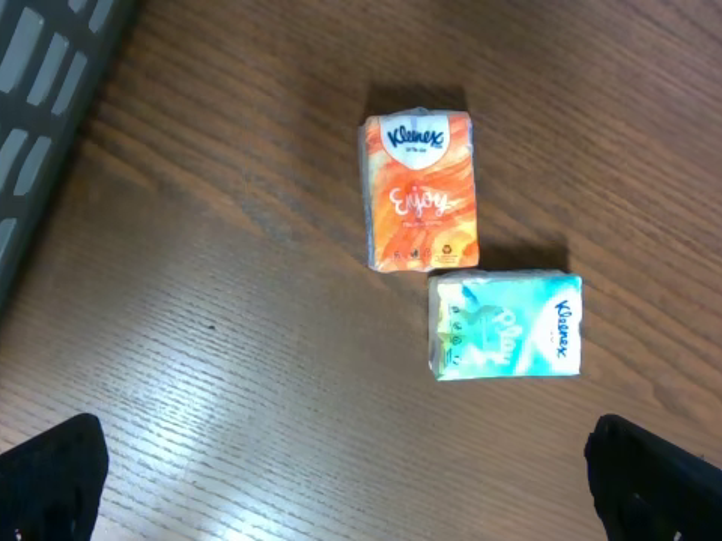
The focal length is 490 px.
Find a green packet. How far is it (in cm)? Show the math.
Location: (504, 314)
Opposite edges: (430, 325), (578, 325)
Size in pixels = 578 - 430 = 148 px
Actual size ≈ 7.3 cm
Depth = focal length · actual size / size in pixels = 490 · 7.3 / 148 = 24.2 cm
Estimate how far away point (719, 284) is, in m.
0.279
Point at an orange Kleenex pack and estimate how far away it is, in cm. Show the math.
Location: (417, 142)
Opposite edges: (414, 110), (423, 271)
Size in pixels = √((423 - 414)² + (271 - 110)²) = 161 px
Actual size ≈ 7.6 cm
Depth = focal length · actual size / size in pixels = 490 · 7.6 / 161 = 23.1 cm
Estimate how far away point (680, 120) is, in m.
0.268
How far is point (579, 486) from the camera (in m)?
0.284
